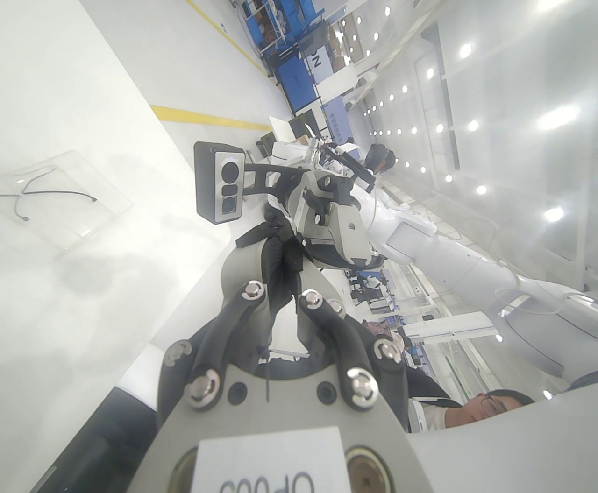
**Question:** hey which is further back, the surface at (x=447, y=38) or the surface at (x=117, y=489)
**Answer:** The surface at (x=447, y=38)

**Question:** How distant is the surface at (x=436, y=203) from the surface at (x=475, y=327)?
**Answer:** 10.4ft

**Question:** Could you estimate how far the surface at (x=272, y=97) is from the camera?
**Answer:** 15.1ft

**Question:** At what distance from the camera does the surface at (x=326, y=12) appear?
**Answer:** 14.1ft

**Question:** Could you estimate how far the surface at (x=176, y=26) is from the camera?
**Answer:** 6.6ft

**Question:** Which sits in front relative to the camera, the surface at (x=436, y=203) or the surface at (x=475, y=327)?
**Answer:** The surface at (x=475, y=327)

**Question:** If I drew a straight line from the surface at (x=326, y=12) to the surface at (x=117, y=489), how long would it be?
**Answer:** 21.9ft

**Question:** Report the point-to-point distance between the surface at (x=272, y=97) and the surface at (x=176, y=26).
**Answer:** 9.6ft

